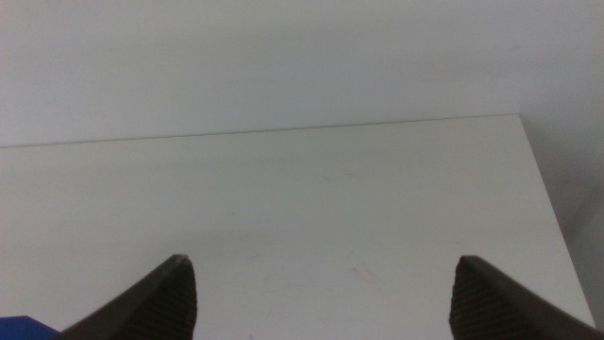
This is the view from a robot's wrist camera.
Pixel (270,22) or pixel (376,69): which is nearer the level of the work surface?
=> pixel (376,69)
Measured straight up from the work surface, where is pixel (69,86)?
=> 9.8cm
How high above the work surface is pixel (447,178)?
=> 0.0cm
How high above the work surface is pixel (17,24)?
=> 19.8cm
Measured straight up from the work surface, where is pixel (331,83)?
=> 6.8cm
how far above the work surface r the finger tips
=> 33.8cm
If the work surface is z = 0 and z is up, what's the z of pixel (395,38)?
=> 12.6cm
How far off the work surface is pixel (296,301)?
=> 0.0cm
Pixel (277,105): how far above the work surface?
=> 3.7cm
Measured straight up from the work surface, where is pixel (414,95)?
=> 3.6cm
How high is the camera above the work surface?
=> 45.2cm
